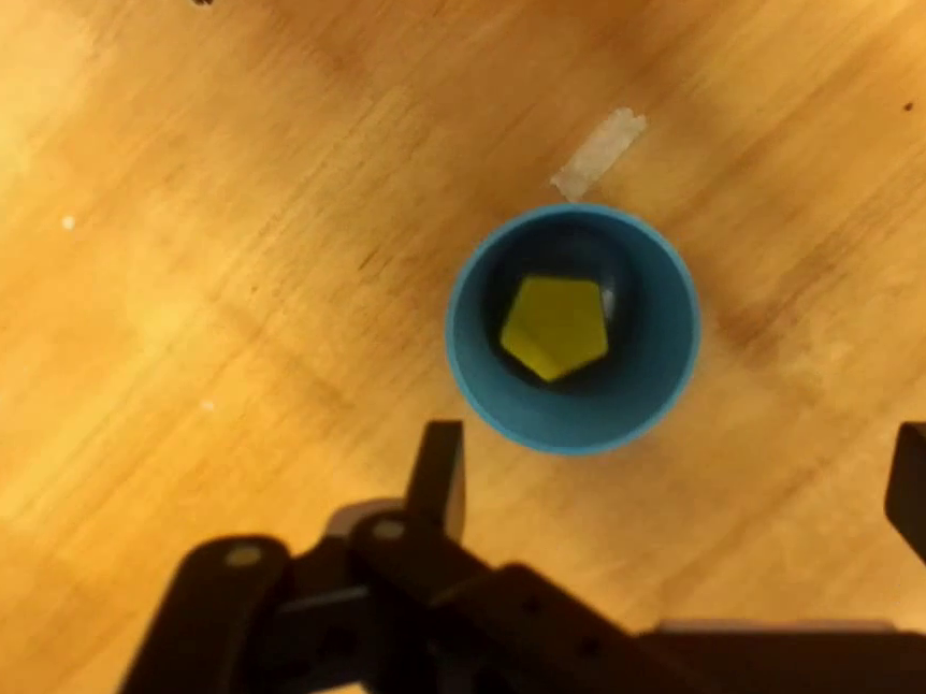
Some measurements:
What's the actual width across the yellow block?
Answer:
4.0 cm
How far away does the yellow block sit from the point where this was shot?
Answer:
29.8 cm
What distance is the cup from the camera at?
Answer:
27.2 cm
